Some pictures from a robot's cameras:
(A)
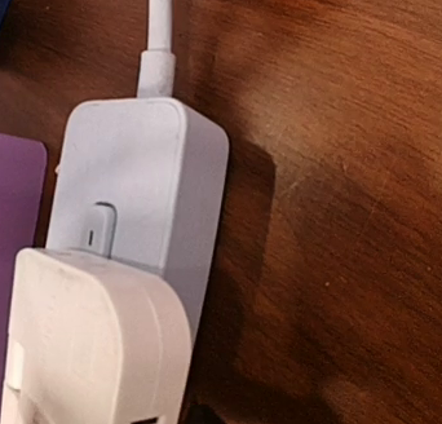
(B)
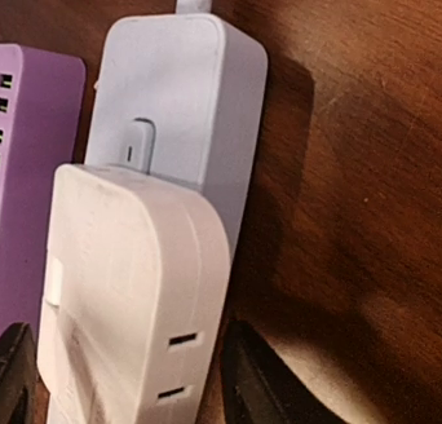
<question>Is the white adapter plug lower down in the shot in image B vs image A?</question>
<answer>no</answer>
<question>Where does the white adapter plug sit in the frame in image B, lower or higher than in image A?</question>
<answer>higher</answer>
